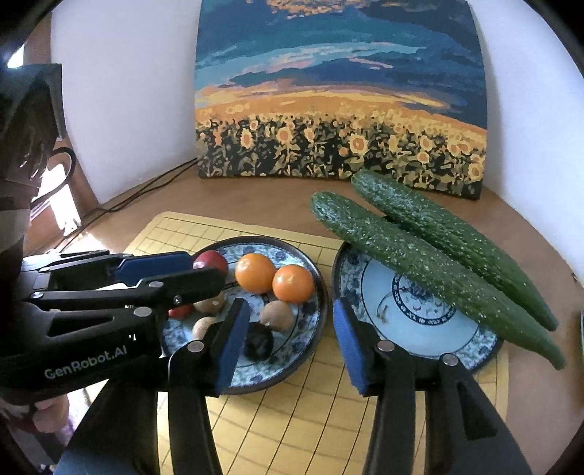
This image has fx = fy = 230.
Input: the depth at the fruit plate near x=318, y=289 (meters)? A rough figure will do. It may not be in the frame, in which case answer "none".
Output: About 0.18m from the camera.
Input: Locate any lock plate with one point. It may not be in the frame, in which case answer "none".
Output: none
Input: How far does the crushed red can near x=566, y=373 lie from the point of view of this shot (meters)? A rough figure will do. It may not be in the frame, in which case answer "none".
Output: none
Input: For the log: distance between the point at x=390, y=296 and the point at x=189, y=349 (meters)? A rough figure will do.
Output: About 0.16m apart.
